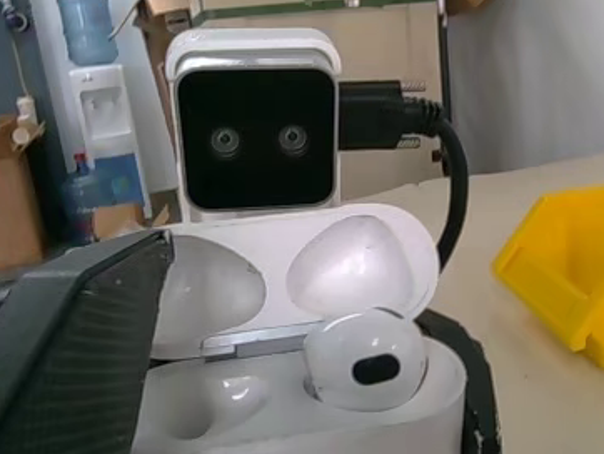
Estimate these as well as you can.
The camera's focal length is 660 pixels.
Please determine whether the white case at x=282, y=446 is closer to the camera than point x=431, y=257. Return a boolean.
true
Please determine whether point x=498, y=326 is closer to the camera than point x=257, y=444. Return a boolean.
false
Please determine whether point x=347, y=346 is closer to the camera than point x=551, y=284. Return a boolean.
true
Please determine whether point x=254, y=413 is closer to the camera than point x=259, y=212. Return a boolean.
true
